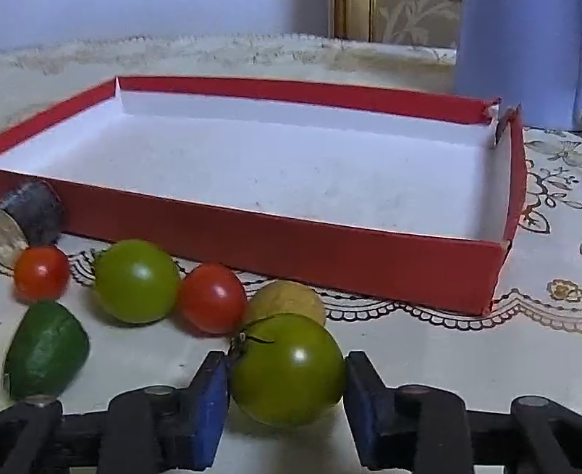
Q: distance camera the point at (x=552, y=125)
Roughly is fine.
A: around 41 centimetres
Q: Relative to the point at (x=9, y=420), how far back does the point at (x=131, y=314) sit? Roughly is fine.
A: around 13 centimetres
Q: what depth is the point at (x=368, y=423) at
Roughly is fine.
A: around 10 centimetres
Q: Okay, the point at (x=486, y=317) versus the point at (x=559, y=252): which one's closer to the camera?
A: the point at (x=486, y=317)
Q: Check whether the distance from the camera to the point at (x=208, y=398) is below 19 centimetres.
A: yes
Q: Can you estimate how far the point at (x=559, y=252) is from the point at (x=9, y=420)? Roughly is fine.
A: around 25 centimetres
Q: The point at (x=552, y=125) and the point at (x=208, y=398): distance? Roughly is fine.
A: around 41 centimetres
